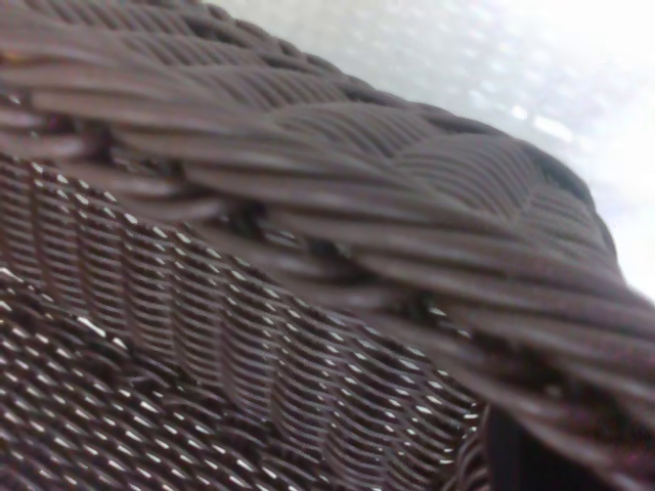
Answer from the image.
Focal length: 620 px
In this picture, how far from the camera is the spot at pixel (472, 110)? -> ~21.5 cm
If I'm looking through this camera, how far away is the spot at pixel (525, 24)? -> ~19.9 cm
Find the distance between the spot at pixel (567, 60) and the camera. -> ~19.7 cm
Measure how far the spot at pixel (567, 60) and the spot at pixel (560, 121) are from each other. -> ~1.9 cm
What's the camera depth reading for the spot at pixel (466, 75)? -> ~21.3 cm
